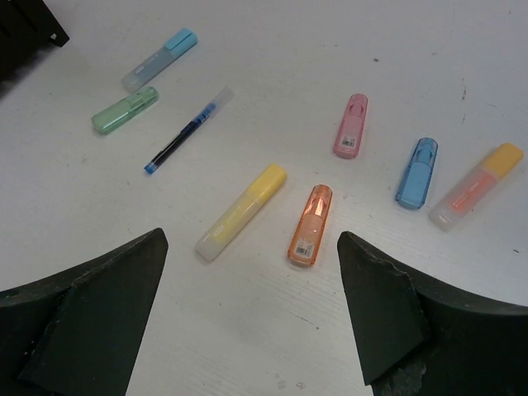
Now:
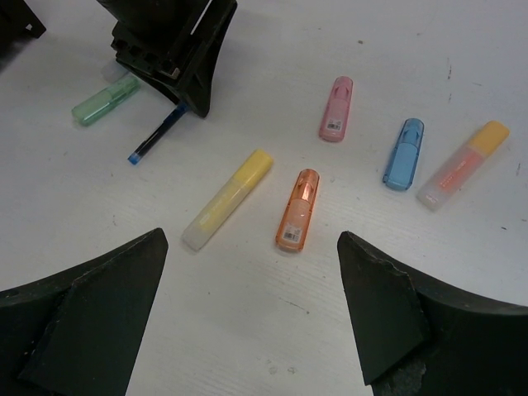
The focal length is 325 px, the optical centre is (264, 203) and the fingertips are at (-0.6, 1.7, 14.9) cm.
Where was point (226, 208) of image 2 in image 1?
[240, 221]
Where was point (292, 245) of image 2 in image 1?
[304, 260]
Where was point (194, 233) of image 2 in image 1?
[207, 244]
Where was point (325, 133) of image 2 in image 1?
[340, 149]
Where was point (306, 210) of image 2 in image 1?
[318, 225]
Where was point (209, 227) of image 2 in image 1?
[222, 239]
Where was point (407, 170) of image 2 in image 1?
[420, 189]
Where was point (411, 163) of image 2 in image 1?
[424, 182]
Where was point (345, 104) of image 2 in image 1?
[360, 121]
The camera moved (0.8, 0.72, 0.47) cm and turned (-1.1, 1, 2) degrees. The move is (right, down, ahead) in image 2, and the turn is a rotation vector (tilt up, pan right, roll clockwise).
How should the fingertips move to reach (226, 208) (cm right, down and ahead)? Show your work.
In image 1: (240, 221)
Lens distortion: small
With the camera's turn undone = (240, 221) rotated by (1.1, -1, -2) degrees = (235, 216)
Disparity in x = 235 - 226 = 9 px, too small to triangulate
Estimated depth ~ 31.5 cm
Right of the camera = (x - centre x) * depth / focal length = (226 - 264) * 31.5 / 325 = -3.7 cm
Down from the camera = (y - centre y) * depth / focal length = (208 - 203) * 31.5 / 325 = 0.5 cm
From the fingertips = (right, down, depth) - fingertips = (-3.7, 0.5, 31.5) - (-0.6, 1.7, 14.9) = (-3.1, -1.2, 16.6) cm
Would the fingertips close on that exact spot? no
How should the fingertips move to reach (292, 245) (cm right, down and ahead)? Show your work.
In image 1: (304, 260)
Lens distortion: small
With the camera's turn undone = (304, 260) rotated by (1.1, -1, -2) degrees = (300, 252)
Disparity in x = 300 - 292 = 8 px, too small to triangulate
Estimated depth ~ 29.5 cm
Right of the camera = (x - centre x) * depth / focal length = (292 - 264) * 29.5 / 325 = 2.5 cm
Down from the camera = (y - centre y) * depth / focal length = (245 - 203) * 29.5 / 325 = 3.8 cm
From the fingertips = (right, down, depth) - fingertips = (2.5, 3.8, 29.5) - (-0.6, 1.7, 14.9) = (3.1, 2.1, 14.6) cm
Would the fingertips close on that exact spot? no
